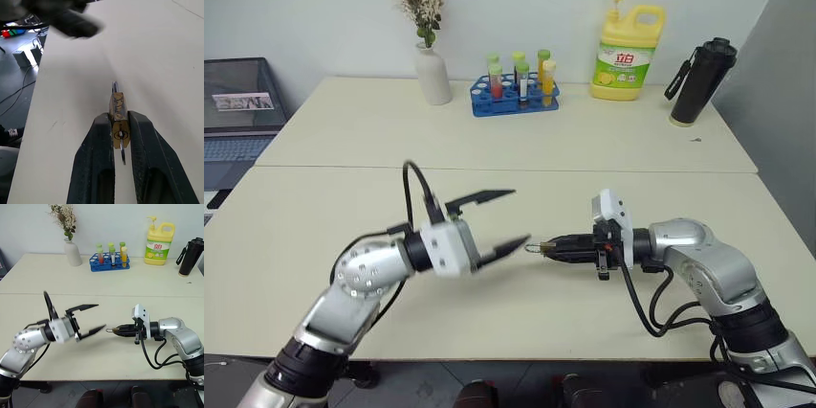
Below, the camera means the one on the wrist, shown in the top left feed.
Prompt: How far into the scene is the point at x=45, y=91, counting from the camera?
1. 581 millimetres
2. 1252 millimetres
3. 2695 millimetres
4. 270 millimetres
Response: 4

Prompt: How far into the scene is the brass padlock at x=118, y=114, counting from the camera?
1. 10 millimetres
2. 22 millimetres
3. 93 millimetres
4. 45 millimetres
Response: 3

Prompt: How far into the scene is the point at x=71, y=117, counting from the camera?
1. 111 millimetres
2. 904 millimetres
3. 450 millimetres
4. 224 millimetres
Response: 4

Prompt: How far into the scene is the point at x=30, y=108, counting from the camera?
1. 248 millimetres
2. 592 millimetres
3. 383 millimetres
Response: 1

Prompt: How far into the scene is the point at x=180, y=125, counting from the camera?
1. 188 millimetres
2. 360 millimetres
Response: 1

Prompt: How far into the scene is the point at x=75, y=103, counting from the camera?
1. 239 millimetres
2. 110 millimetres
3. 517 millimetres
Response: 1

